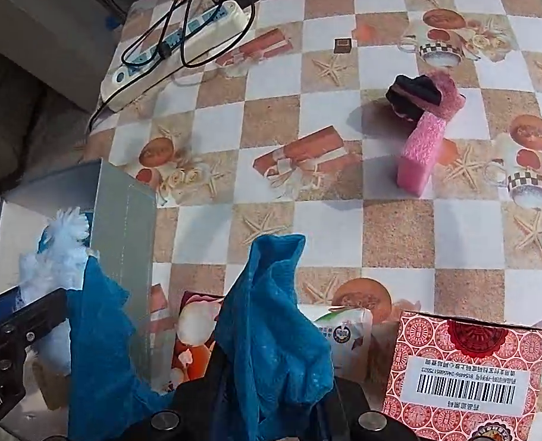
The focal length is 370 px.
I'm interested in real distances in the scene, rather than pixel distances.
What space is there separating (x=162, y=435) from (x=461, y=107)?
13.70 inches

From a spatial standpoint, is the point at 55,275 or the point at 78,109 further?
the point at 78,109

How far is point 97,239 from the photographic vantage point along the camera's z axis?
309mm

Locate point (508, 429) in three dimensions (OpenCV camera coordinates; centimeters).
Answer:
(11.0, 9.2, 12.2)

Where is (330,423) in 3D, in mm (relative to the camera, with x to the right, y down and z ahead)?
(14, 47, 75)

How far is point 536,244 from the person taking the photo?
268 millimetres

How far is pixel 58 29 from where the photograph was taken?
3.090 feet

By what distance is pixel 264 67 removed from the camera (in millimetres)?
419

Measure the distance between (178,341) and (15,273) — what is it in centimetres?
28.7

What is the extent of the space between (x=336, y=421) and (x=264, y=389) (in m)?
0.022

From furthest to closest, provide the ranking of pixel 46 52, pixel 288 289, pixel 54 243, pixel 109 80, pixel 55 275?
1. pixel 46 52
2. pixel 109 80
3. pixel 54 243
4. pixel 55 275
5. pixel 288 289

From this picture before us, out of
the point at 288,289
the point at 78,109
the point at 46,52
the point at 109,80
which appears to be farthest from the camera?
the point at 78,109

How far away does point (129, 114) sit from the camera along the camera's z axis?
0.475m

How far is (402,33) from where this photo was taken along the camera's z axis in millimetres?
373

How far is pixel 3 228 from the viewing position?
1.261ft

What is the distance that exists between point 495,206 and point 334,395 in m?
0.284

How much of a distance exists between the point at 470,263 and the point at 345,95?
0.697 feet

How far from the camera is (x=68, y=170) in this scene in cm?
35.0

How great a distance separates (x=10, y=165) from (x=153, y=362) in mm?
1422

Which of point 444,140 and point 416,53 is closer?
point 444,140

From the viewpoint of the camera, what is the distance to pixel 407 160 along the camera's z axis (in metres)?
0.267

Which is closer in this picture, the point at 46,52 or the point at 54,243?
the point at 54,243

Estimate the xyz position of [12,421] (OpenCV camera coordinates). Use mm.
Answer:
(-316, 233, 312)
